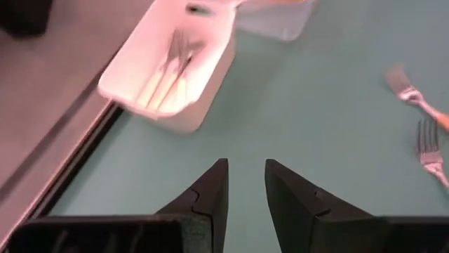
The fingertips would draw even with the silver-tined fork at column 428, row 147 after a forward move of 6.4 inches.
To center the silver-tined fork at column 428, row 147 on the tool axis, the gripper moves 9.6 inches to the right and 2.5 inches down.
